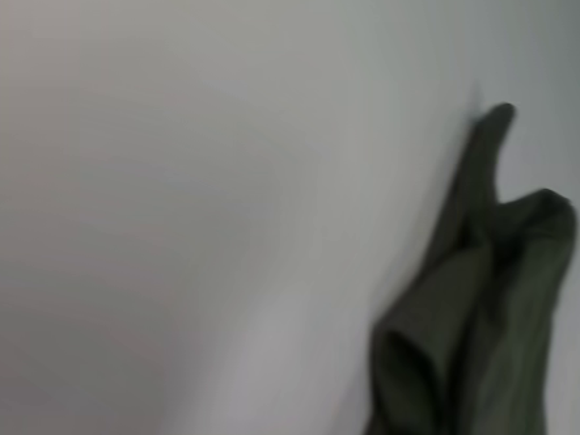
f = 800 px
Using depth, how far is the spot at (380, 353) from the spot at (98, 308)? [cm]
13.0 centimetres
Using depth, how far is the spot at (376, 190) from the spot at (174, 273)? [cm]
10.5 centimetres
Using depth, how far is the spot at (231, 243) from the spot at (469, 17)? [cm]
21.5 centimetres
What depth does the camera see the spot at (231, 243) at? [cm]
15.8 centimetres
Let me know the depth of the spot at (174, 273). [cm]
14.2 centimetres
